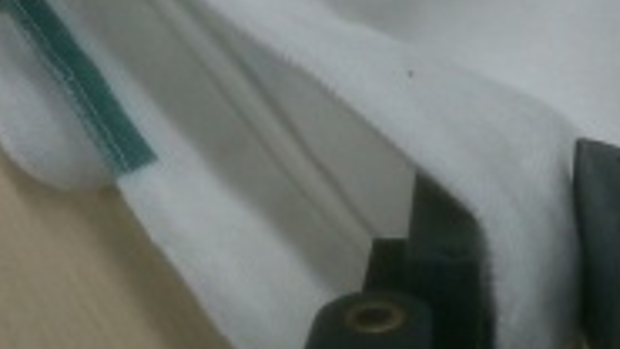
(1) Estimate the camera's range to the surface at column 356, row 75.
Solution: 10.3 cm
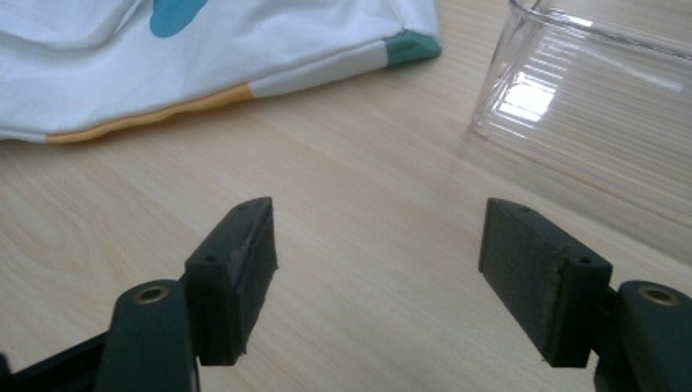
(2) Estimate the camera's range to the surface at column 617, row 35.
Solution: 26.5 cm
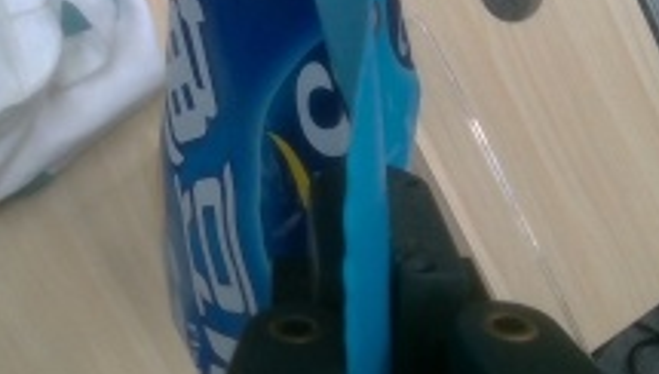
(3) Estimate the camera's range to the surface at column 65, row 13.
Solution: 33.3 cm
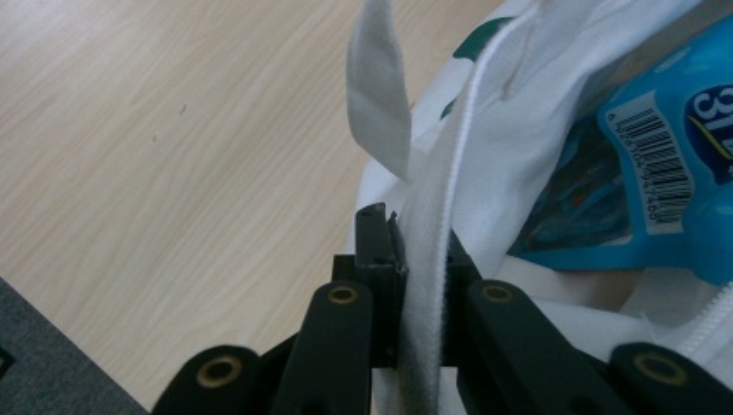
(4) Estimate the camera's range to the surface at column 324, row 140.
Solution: 30.9 cm
